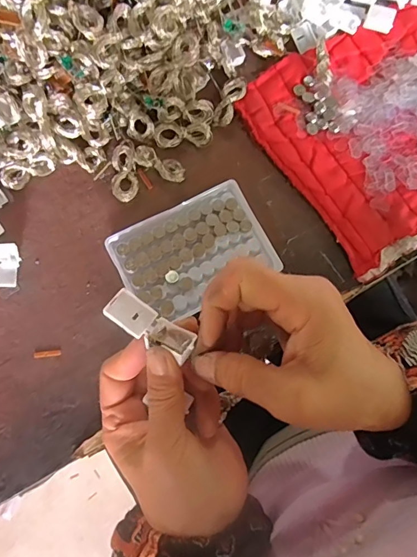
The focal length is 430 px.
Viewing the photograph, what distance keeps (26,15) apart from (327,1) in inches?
11.28

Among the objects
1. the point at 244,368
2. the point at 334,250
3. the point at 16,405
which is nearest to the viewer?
the point at 244,368

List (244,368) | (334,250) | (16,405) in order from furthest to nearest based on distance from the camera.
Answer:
(334,250), (16,405), (244,368)

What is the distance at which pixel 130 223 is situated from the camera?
0.384 meters

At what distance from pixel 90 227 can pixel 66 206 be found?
0.030m

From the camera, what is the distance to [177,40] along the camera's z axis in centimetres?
34.9

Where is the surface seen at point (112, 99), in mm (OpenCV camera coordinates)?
(-82, -153, 358)

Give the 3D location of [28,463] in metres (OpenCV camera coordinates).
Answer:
(-0.146, 0.149, 0.342)

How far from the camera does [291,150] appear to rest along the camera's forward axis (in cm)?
39.5

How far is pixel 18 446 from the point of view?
343 mm

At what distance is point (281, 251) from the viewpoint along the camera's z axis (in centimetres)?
37.9

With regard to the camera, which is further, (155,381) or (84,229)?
(84,229)

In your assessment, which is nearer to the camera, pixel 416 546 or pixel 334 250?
pixel 416 546

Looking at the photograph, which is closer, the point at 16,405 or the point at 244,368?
the point at 244,368

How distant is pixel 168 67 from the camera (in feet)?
1.182

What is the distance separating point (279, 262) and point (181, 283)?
8.8 centimetres

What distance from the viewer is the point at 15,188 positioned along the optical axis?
14.88 inches

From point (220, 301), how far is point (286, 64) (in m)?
0.295

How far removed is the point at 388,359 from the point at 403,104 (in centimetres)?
27.0

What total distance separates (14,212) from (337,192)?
29.3 cm

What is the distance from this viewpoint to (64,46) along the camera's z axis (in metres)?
0.327

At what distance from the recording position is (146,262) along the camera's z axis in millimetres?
369

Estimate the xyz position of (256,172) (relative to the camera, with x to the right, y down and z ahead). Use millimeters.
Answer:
(44, -98, 395)
